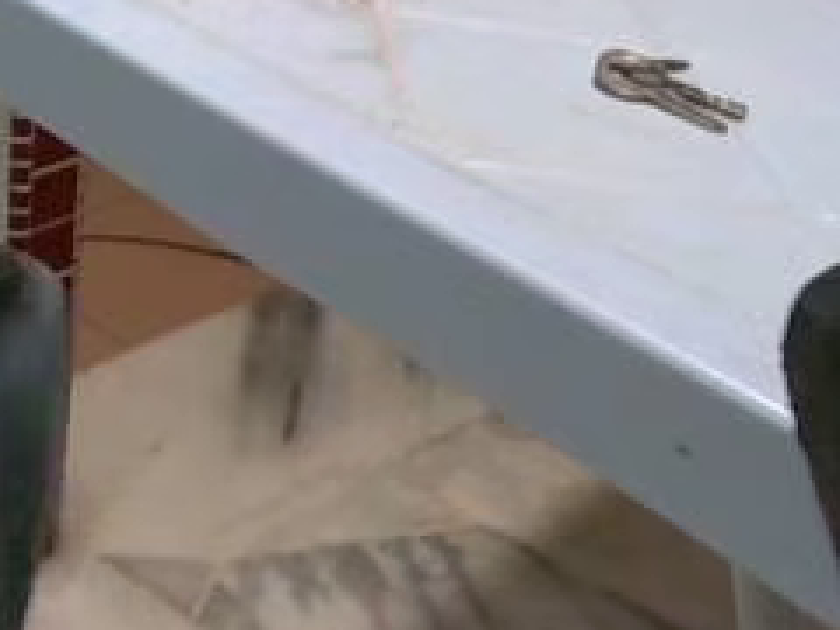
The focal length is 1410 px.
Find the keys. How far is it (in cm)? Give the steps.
Pixel: (666, 85)
Edges: (596, 61), (748, 114)
Size in pixels = √((748 - 596)² + (114 - 61)²) = 161 px
Physical size ≈ 5.2 cm
Depth = focal length · physical size / size in pixels = 1410 · 5.2 / 161 = 45.5 cm
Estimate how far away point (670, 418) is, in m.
0.324
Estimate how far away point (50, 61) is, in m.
0.440
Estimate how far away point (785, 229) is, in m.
0.391
